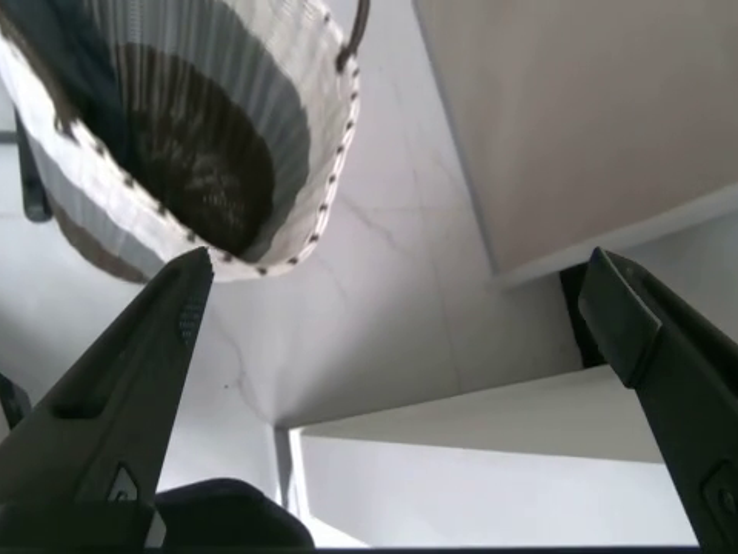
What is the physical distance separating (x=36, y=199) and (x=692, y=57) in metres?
1.053

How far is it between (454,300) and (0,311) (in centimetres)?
81.9

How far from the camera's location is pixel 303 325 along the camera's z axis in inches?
35.87

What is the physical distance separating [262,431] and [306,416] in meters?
0.082

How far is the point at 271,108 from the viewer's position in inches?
29.59

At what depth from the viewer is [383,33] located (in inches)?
47.51

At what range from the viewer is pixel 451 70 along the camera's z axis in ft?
3.960

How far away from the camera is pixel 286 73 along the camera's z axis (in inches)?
26.87

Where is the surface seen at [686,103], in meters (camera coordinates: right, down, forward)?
(0.509, -0.278, 0.796)

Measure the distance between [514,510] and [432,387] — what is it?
0.609m

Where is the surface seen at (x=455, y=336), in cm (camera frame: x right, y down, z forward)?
(18.5, 12.6, 106.6)

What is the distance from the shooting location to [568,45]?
3.130 ft

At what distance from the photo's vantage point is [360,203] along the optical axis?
1.049 metres

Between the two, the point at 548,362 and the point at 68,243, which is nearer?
the point at 68,243

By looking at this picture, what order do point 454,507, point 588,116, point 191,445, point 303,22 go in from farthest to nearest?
point 588,116 → point 191,445 → point 303,22 → point 454,507

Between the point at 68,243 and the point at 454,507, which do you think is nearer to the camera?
the point at 454,507

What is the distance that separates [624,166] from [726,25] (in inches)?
9.63

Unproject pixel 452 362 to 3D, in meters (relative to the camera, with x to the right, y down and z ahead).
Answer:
(0.175, 0.179, 1.048)

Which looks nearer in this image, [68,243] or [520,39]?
[68,243]

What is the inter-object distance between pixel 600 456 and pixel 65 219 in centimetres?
70.4

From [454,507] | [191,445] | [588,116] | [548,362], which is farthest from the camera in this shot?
[548,362]

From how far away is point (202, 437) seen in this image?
0.779m

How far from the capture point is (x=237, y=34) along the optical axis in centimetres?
69.5
